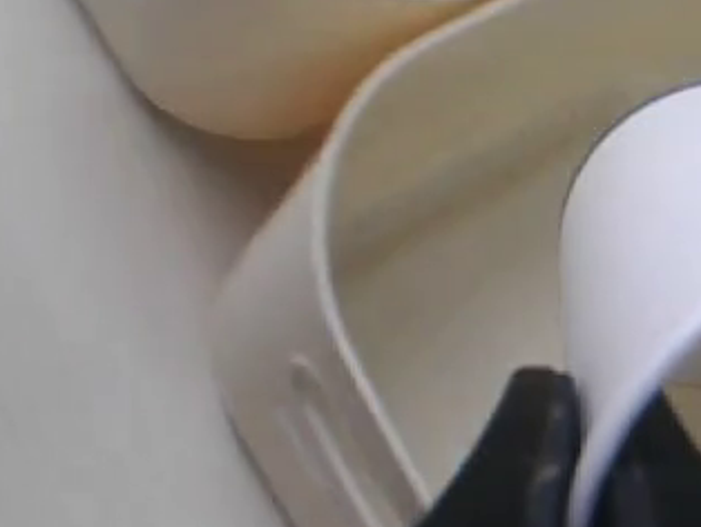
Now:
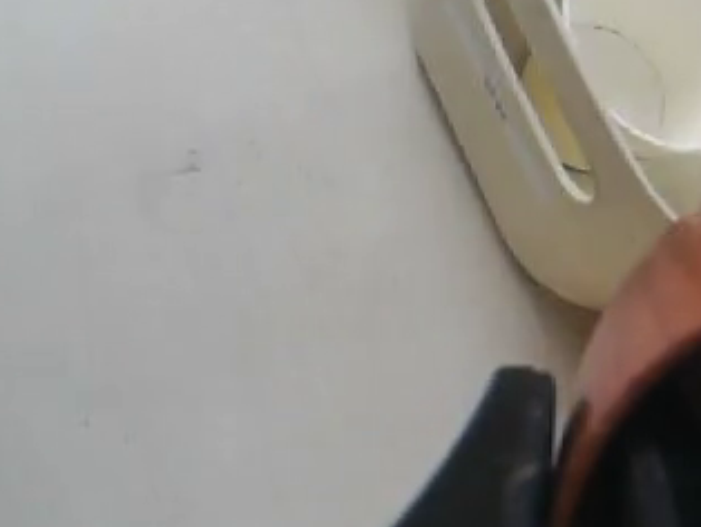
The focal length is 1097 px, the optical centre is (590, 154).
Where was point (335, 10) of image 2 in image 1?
[132, 379]
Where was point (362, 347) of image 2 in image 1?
out of view
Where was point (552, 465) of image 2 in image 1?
on the gripper
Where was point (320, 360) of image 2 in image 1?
out of view
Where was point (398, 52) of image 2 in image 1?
[210, 414]
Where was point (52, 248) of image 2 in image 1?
out of view
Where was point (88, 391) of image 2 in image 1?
out of view
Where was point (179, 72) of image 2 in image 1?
out of view
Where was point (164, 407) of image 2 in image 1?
out of view
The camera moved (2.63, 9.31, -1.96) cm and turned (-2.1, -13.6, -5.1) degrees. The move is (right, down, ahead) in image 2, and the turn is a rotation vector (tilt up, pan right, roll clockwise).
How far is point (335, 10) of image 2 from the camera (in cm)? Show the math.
Same point in image 1: (132, 379)
Lens distortion: small
With the camera's turn undone = (132, 379) rotated by (2.1, 13.6, 5.1) degrees = (402, 296)
Shift in y = 296 - 10 = 286 px
Pixels from centre = 296 - 154 = 142 px
Depth = (focal length * move down - pixels from centre * move ahead) / shift = (1097 * 9.31 - 142 * (-1.96)) / 286 = (10213.07 - (-278.32)) / 286 = 10491.39 / 286 = 36.7 cm
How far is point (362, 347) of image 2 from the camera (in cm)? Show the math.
Same point in image 1: out of view, so can't triangulate
Depth ≈ 34.7 cm
